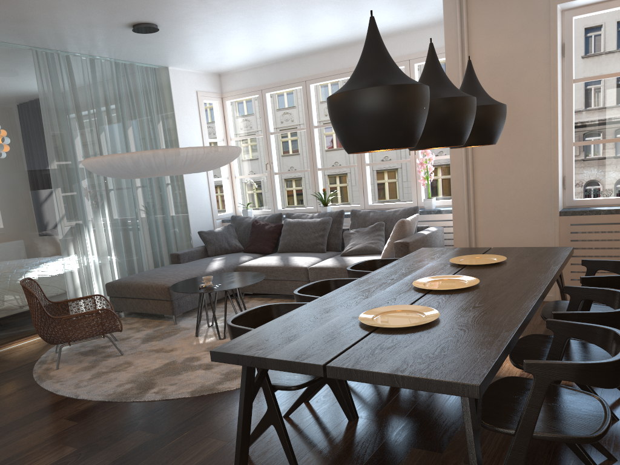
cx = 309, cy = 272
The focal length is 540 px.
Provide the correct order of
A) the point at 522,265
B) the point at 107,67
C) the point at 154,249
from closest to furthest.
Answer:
1. the point at 522,265
2. the point at 107,67
3. the point at 154,249

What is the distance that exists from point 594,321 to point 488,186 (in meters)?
2.90

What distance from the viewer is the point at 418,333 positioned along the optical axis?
215 cm

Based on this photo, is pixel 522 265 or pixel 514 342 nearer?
pixel 514 342

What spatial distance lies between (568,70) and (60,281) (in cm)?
517

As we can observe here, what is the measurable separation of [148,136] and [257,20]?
6.93ft

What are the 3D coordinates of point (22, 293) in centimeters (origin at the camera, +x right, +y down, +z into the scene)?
(-275, 20, 512)

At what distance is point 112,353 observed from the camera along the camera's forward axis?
451 cm

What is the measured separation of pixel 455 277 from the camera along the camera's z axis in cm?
304

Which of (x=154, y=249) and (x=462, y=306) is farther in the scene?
(x=154, y=249)

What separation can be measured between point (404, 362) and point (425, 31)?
5.06 metres

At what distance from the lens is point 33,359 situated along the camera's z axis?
4.59m

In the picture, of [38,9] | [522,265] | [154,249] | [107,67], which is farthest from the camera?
[154,249]

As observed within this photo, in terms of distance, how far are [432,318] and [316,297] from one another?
0.84 meters

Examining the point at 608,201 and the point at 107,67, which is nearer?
the point at 608,201

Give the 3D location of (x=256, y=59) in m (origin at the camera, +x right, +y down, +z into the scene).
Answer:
(-0.67, -2.67, 6.70)

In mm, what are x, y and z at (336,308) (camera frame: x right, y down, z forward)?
(134, 177, 2655)

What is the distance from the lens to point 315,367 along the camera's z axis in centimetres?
192

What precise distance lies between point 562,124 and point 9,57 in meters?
5.08

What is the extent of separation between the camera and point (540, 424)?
1.90m

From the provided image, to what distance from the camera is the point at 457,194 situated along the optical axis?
16.7 feet

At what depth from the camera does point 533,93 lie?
457 cm

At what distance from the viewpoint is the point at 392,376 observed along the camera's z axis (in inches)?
69.4
